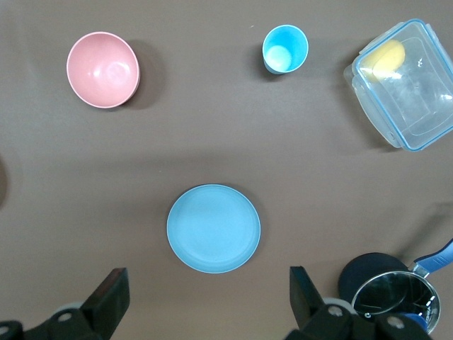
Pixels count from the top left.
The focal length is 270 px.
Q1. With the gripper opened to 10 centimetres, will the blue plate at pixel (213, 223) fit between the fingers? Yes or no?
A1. no

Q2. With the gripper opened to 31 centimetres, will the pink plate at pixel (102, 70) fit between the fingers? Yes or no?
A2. yes

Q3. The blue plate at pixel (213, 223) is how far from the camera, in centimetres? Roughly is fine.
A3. 60 centimetres

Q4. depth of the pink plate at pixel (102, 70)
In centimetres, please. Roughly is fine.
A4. 54 centimetres

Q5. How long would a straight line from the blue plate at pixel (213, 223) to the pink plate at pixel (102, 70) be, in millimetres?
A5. 387 millimetres

